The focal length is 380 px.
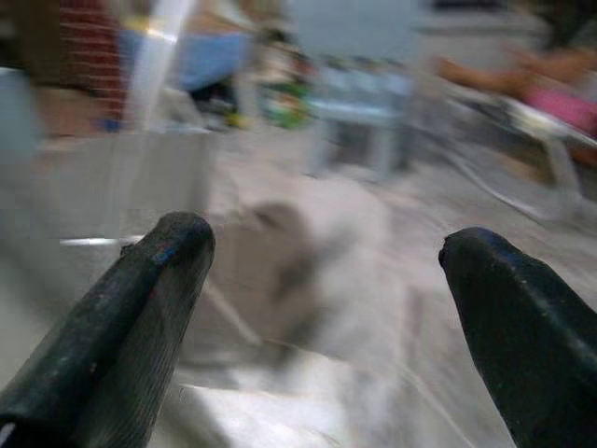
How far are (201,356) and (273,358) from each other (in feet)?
0.545

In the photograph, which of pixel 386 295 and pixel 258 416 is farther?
pixel 386 295

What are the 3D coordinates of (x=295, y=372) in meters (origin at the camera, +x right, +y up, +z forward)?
(-0.005, -0.332, 0.831)

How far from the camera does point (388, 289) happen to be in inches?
37.90

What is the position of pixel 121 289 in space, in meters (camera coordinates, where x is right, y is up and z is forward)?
(-0.030, -0.012, 0.065)

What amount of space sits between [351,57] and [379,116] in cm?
18.5

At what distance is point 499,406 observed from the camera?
0.076 m

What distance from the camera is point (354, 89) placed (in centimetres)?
108.3

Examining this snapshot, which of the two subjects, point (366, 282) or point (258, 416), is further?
point (366, 282)

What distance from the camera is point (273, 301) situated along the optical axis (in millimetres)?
959

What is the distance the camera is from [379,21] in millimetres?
901

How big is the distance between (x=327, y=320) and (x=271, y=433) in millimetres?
274

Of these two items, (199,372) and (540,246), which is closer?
(199,372)

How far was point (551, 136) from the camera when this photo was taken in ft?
3.295

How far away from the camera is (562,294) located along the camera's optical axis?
66mm

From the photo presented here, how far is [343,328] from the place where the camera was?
0.896 meters

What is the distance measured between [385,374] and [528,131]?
29.48 inches

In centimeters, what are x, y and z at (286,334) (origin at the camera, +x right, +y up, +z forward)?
(-2.5, -26.6, 89.3)

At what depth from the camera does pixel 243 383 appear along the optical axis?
82.2 centimetres

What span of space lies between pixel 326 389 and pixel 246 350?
0.200 m
